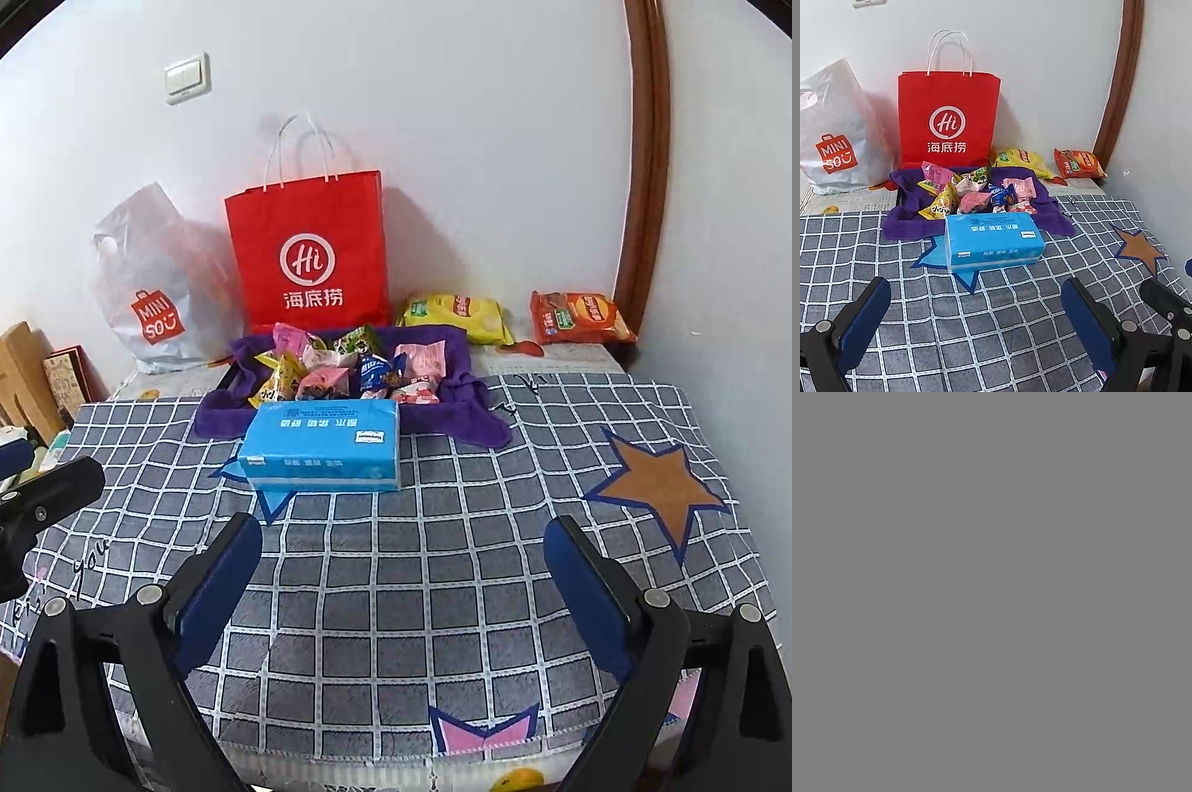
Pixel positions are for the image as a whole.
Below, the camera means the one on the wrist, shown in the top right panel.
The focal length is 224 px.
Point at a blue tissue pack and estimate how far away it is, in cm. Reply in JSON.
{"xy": [994, 244], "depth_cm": 33.8}
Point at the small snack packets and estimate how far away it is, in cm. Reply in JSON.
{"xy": [976, 193], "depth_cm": 44.4}
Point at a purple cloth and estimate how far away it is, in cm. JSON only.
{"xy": [903, 223], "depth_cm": 38.0}
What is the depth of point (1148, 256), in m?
0.405
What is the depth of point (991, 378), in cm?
22.8
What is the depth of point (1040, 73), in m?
0.538
